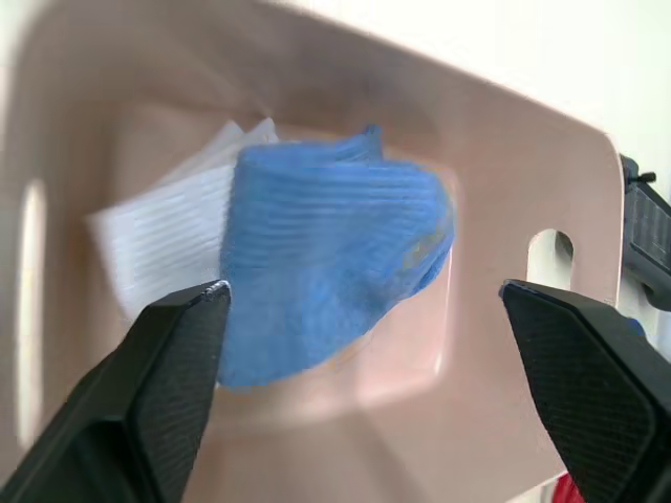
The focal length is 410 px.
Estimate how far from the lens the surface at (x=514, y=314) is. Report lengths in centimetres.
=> about 9.8 cm
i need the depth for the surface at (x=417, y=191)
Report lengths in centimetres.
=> about 16.1 cm
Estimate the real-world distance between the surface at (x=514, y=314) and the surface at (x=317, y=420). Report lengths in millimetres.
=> about 157 mm
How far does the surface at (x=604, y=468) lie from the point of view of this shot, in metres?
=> about 0.066 m
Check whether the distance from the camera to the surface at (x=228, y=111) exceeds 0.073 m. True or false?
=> true
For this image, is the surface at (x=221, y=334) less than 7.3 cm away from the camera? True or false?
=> false
